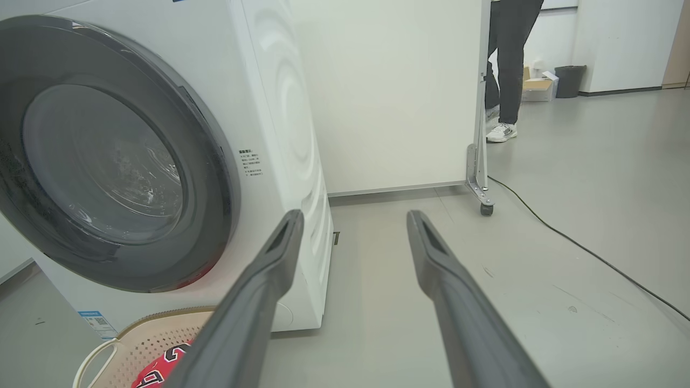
<question>Which is the more distant of the spot at pixel column 491, row 186 and the spot at pixel column 573, row 329?</question>
<answer>the spot at pixel column 491, row 186</answer>
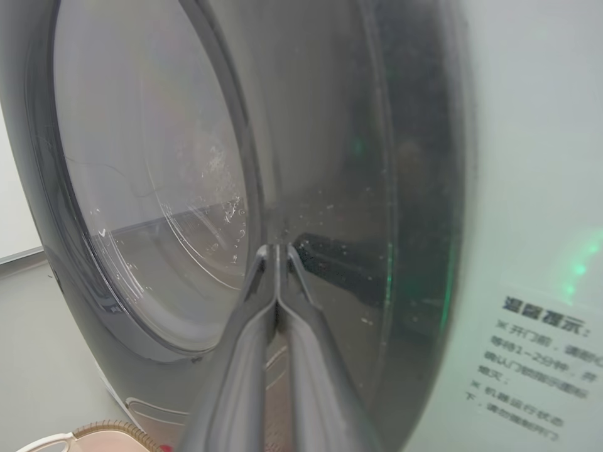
<question>Which is the more distant of the spot at pixel column 59, row 377 and the spot at pixel column 18, row 298?</question>
<answer>the spot at pixel column 18, row 298</answer>
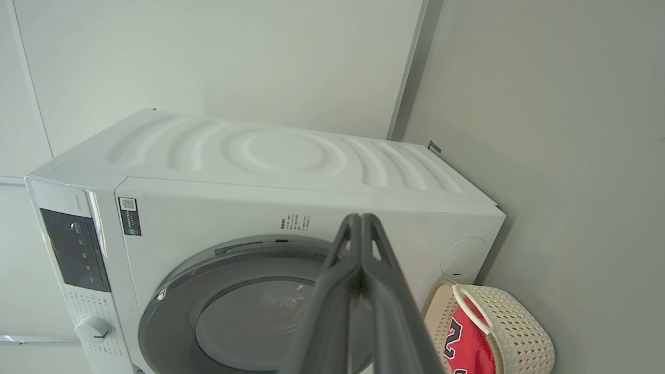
<question>Which is the more distant of the spot at pixel column 79, row 257 and the spot at pixel column 214, row 11?</question>
<answer>the spot at pixel column 214, row 11</answer>
